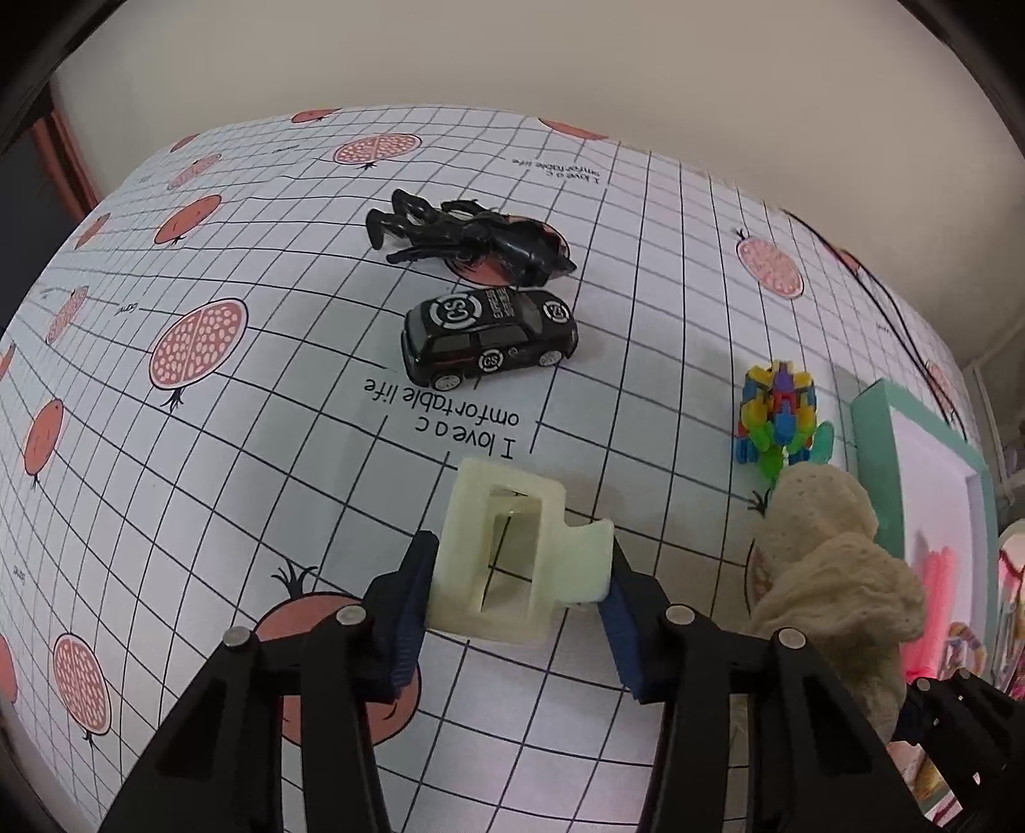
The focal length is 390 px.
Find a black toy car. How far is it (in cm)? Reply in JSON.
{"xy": [457, 336], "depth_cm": 13.9}
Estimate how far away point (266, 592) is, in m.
0.121
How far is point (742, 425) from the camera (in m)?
0.156
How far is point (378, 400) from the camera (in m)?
0.156
